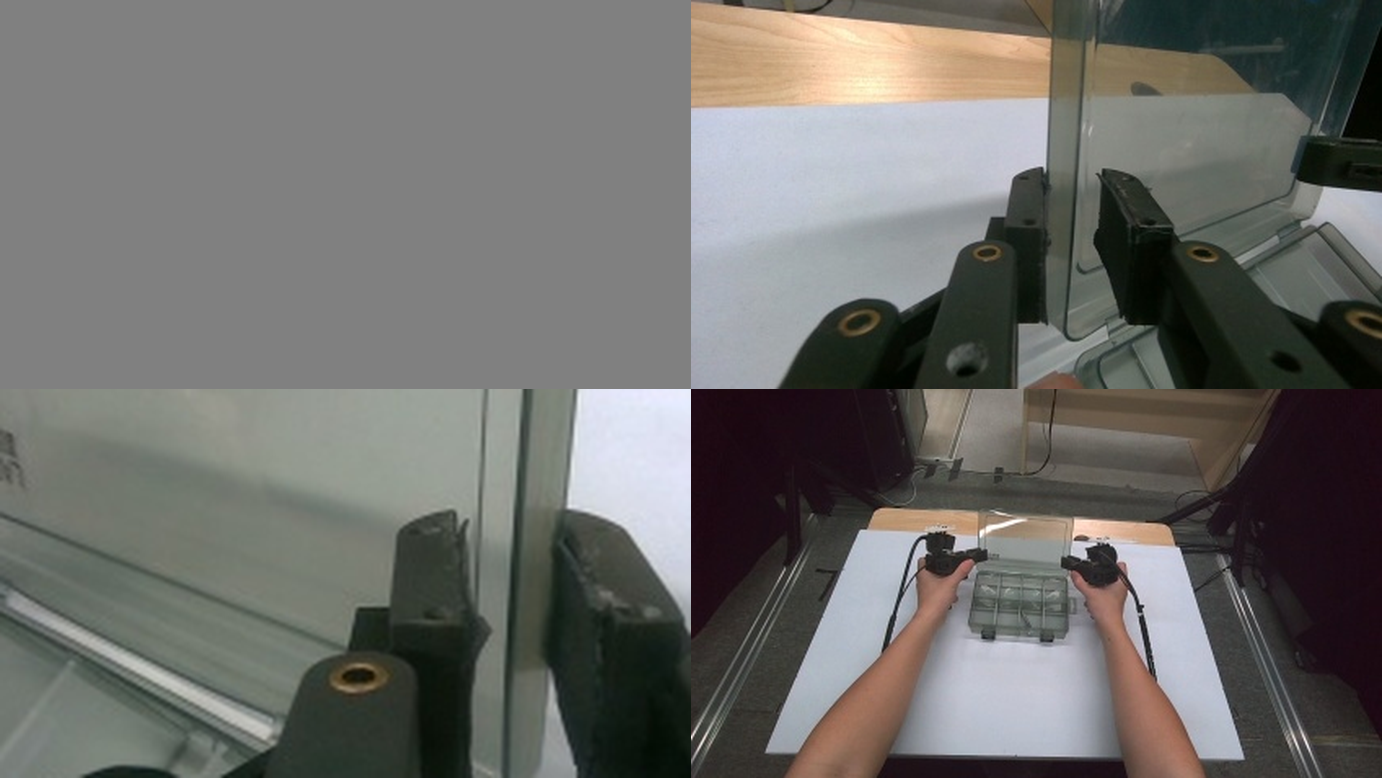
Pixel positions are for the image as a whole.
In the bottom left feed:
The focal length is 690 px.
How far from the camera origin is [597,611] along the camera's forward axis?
76 millimetres

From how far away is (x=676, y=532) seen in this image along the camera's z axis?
159 mm

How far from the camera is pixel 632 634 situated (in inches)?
2.86

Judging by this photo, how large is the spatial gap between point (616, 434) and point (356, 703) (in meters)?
0.148

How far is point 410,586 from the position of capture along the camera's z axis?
0.085 meters

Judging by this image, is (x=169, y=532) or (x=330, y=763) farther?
(x=169, y=532)

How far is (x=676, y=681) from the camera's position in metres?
0.071

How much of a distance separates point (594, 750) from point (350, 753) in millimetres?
32

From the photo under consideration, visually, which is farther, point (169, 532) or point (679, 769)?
point (169, 532)

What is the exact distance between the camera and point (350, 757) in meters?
0.061

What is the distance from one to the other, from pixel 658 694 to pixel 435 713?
2.5 cm

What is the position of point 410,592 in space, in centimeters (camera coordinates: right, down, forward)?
(0.8, 0.1, 8.3)

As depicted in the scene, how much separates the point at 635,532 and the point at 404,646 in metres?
0.111

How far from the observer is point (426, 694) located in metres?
0.077

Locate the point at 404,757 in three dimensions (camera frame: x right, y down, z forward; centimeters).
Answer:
(0.5, 1.5, 6.0)

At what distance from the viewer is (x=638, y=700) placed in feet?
0.243
